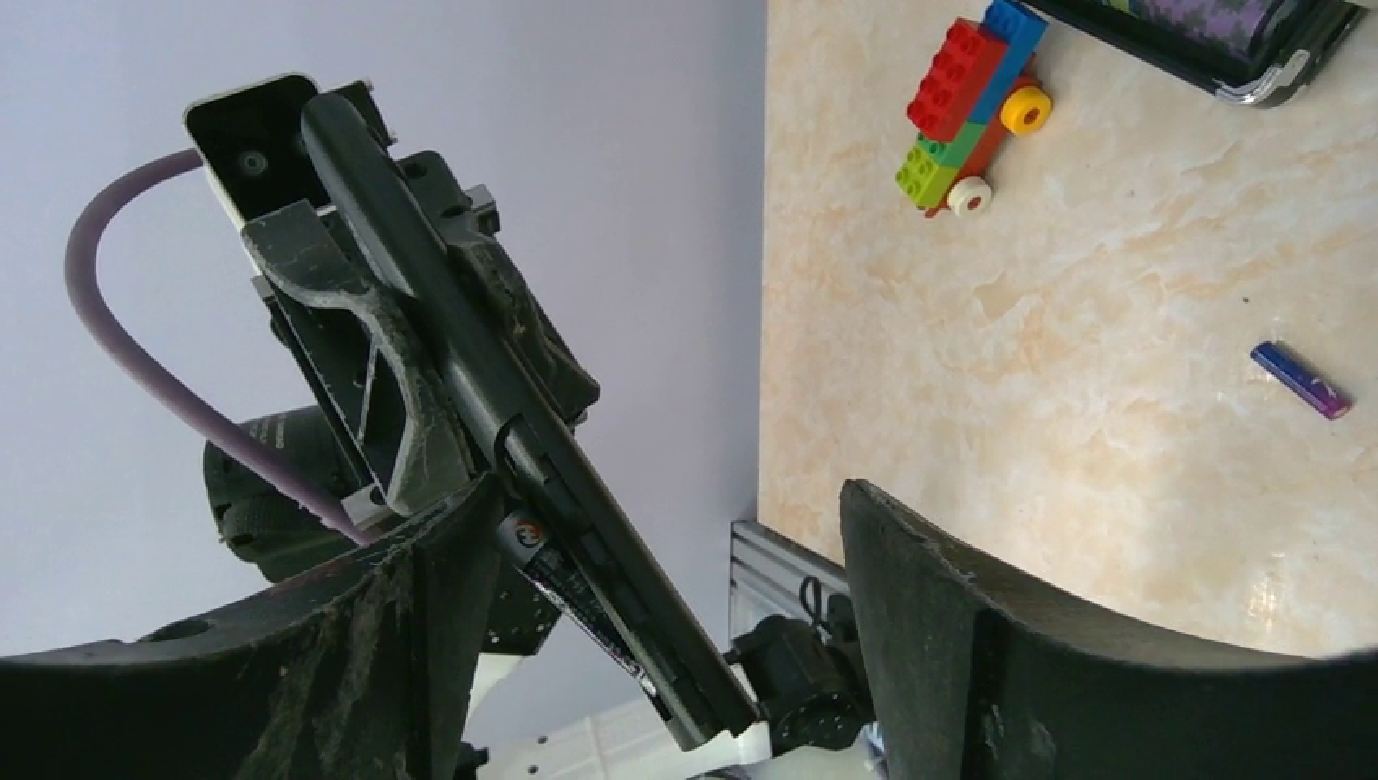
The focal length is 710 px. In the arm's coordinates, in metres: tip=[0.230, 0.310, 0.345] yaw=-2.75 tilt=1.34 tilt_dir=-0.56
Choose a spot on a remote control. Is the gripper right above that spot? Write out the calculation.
Remote control: pixel (463, 366)
Spot straight below the gripper: right of the picture
Error right in the picture ≈ 0.008 m, after correcting for the viewing angle (in raw pixels, the point is left of the landing spot)
Error up in the picture ≈ 0.025 m
Picture right, in the arm's axes = (cos(yaw), sin(yaw)) = (cos(-2.75), sin(-2.75)) = (-0.924, -0.382)
Picture up, in the arm's axes = (-sin(yaw), cos(yaw)) = (0.382, -0.924)
Move = error right * picture right + error up * picture up = 0.008 * (-0.924, -0.382) + 0.025 * (0.382, -0.924) = (0.002, -0.026) m
Goal = tip + move = (0.230, 0.310) + (0.002, -0.026) = (0.232, 0.284) m
Length of the move = sqrt(0.002^2 + (-0.026)^2) = 0.026 m
Lined up (within 0.02 m)? 0.026 >= 0.02, so no
